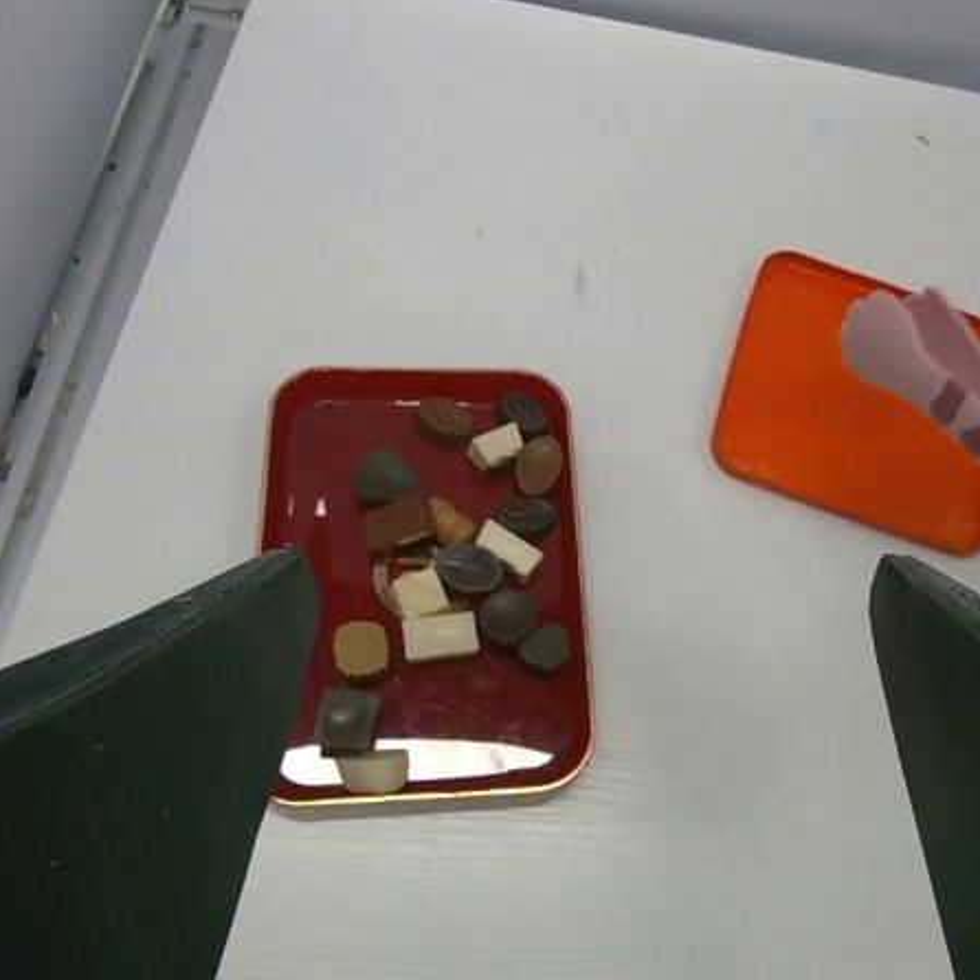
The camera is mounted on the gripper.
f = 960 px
Question: Would a small leftward shift of the gripper, as seen by the wrist camera, take it away from or toward the chocolate near (466, 563)?
a) toward
b) away from
Answer: a) toward

Question: Which gripper side, left or right, should face away from the chocolate near (466, 563) for a sideways push, as the camera sees it?
a) left
b) right
Answer: b) right

